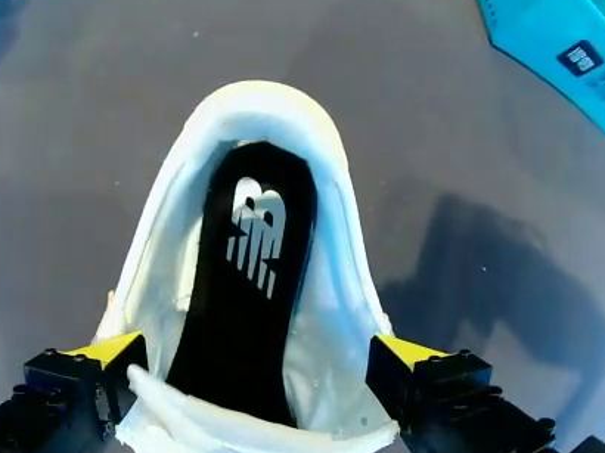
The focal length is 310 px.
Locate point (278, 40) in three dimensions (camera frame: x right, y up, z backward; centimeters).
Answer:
(-1.5, 14.5, -21.1)

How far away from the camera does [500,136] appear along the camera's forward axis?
24.6 centimetres

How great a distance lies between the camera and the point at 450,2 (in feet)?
0.84

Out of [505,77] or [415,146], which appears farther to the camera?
[505,77]

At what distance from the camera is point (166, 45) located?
0.20m

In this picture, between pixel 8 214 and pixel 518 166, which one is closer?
pixel 8 214

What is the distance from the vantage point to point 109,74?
0.18 metres

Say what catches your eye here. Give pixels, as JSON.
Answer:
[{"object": "shoe", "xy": [343, 291]}, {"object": "black insole", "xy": [247, 275]}]

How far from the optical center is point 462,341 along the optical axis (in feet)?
0.73

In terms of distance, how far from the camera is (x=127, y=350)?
8.2cm

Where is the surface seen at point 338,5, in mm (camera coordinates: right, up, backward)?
(39, 195, -225)

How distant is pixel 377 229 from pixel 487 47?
0.26 metres

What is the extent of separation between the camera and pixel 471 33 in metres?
0.26

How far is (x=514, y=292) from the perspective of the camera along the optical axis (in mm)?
238

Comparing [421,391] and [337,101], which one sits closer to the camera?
[421,391]

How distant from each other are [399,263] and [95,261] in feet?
0.70

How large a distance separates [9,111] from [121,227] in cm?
16.7

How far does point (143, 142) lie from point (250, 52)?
10.4cm
